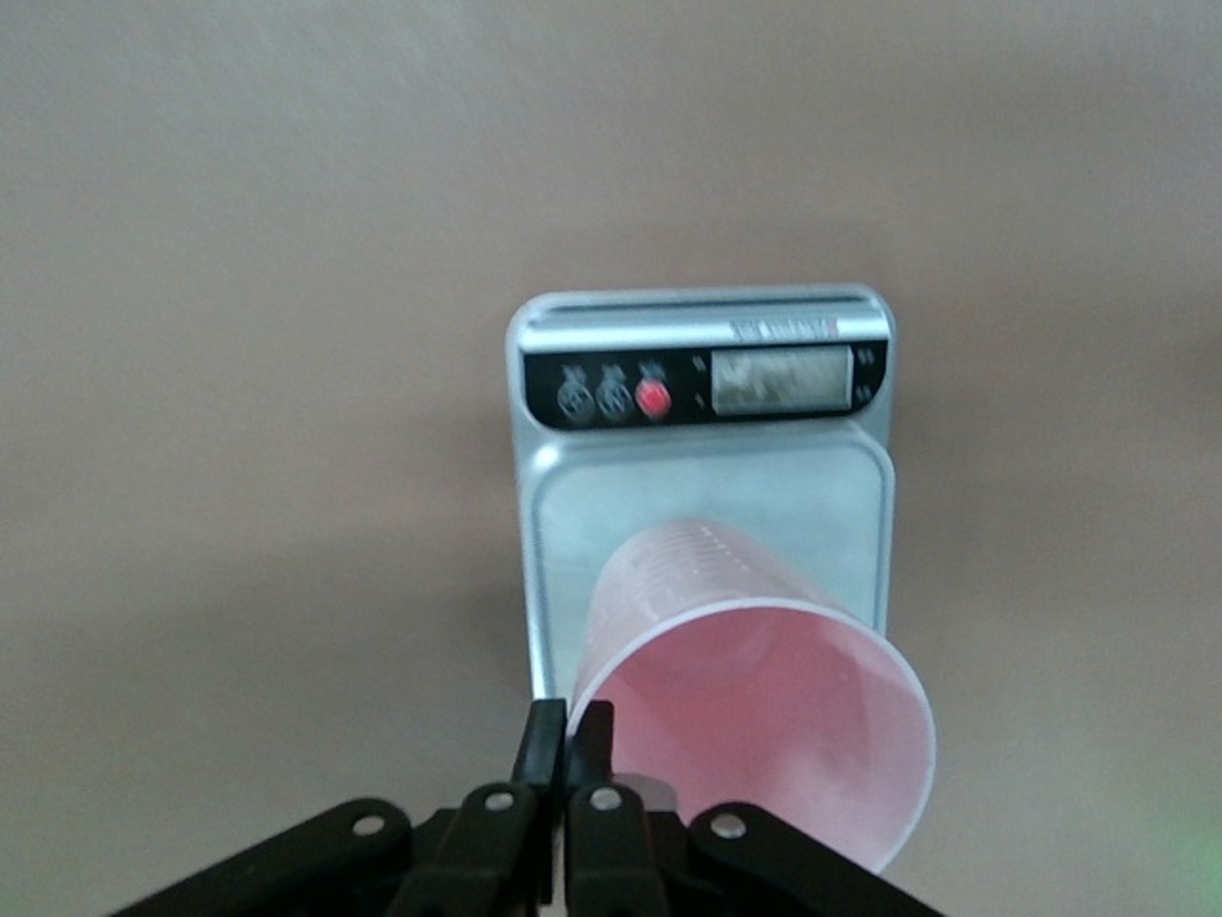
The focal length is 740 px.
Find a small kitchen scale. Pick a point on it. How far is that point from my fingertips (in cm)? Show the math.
Where the fingertips would meet: at (570, 746), depth ~ 16.4 cm
Small kitchen scale: at (728, 405), depth ~ 28.5 cm
Forward = object depth - fingertip depth = 28.5 - 16.4 = 12.1 cm
Right of the fingertips ~ 5.3 cm
Down from the fingertips ~ -8.6 cm
Total distance = sqrt(forward**2 + right**2 + down**2) = sqrt(12.1**2 + 5.3**2 + (-8.6)**2) = 15.8 cm
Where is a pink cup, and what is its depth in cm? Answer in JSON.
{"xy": [757, 696], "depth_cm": 22.3}
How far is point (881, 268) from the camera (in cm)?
29.6
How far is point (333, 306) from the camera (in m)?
0.278
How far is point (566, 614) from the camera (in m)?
0.297
